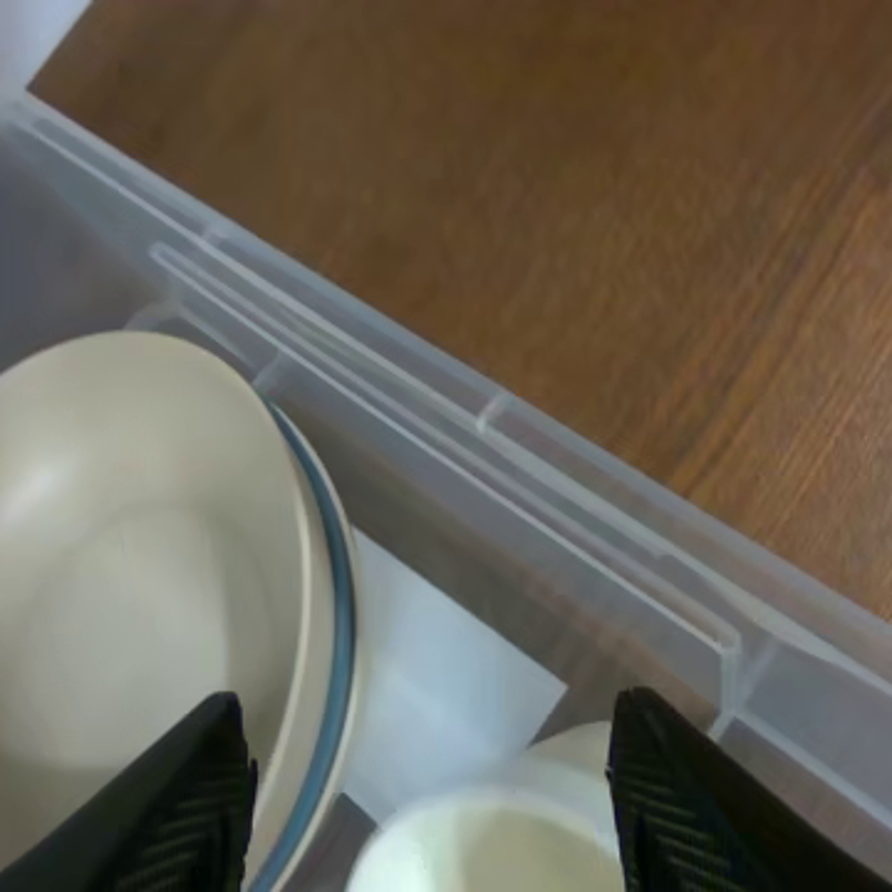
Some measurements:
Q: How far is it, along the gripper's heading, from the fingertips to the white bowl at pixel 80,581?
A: 171mm
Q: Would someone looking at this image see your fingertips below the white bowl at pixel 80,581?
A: Yes
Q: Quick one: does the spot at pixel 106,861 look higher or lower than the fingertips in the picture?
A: Lower
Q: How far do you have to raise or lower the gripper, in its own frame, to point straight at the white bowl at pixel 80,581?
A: 100mm down
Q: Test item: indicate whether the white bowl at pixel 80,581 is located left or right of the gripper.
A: Left
